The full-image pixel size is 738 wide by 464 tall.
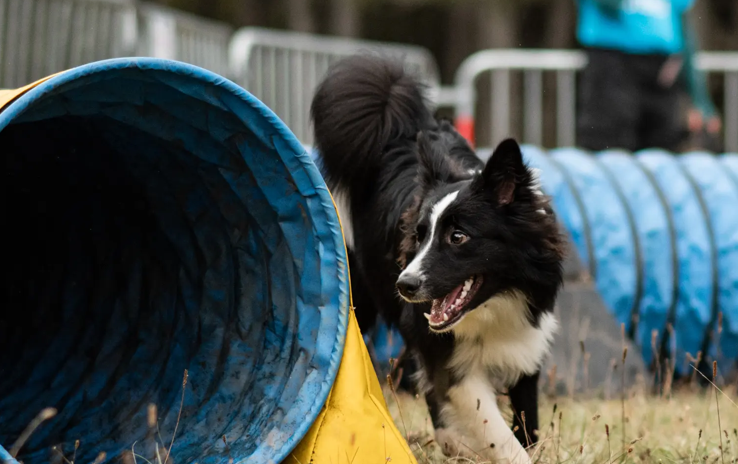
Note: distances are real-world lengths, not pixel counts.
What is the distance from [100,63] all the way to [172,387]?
227cm

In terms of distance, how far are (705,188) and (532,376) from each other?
15.6 feet

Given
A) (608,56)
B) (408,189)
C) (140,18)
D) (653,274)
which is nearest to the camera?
(408,189)

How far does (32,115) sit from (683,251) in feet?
19.6

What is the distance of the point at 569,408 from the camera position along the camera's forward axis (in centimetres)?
1097

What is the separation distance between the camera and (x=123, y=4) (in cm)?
1989

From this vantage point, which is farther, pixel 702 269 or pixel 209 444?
pixel 702 269

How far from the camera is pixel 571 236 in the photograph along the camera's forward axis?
40.5ft

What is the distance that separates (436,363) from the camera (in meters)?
8.49

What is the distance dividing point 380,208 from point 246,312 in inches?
44.4

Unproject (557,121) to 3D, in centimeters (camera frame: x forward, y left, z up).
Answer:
(2327, -194, 113)

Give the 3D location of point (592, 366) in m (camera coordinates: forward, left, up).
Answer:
(12.22, -1.21, -0.73)

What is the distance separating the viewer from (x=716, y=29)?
4422 cm

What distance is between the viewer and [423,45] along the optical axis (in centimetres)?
5288

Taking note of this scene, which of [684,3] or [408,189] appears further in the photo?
[684,3]

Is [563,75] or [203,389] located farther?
[563,75]

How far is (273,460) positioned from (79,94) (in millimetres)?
1376

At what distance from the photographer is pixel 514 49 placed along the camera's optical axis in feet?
140

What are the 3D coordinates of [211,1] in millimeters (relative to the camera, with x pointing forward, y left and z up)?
(53305, 3692, 5402)

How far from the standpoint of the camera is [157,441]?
8.08m

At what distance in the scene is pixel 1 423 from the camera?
864 centimetres

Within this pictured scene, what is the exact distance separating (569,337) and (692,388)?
2.74 ft

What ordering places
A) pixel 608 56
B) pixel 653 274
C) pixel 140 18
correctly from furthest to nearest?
pixel 140 18, pixel 608 56, pixel 653 274
